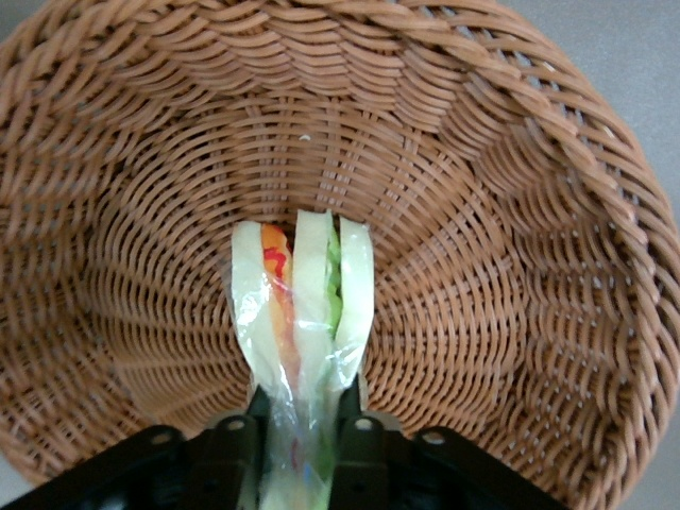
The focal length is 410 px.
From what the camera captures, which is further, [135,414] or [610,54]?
[135,414]

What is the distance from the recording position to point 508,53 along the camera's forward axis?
115 mm

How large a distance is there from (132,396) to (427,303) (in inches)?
6.77

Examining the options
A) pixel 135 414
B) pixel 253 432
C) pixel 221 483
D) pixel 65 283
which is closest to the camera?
pixel 221 483

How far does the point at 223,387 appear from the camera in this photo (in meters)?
0.217

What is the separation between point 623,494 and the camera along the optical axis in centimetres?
16.2

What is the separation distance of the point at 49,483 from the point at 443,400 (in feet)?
0.538

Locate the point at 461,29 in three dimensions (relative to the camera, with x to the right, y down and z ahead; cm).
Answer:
(3.3, -6.4, 11.3)

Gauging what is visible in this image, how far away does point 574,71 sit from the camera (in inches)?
4.44

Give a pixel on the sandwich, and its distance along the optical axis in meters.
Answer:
(308,299), 0.147 meters

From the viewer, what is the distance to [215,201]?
179 millimetres

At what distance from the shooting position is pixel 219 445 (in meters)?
0.106

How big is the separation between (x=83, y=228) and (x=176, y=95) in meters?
0.083

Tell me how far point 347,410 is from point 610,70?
16.3 centimetres

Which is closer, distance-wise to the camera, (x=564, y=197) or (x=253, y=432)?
(x=253, y=432)

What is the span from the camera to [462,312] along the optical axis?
18.6cm

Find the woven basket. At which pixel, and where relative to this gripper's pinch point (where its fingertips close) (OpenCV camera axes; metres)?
[509, 213], offset (0.080, -0.072, 0.003)

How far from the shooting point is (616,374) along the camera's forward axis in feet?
0.496

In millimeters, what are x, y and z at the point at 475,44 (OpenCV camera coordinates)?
(36, -59, 112)
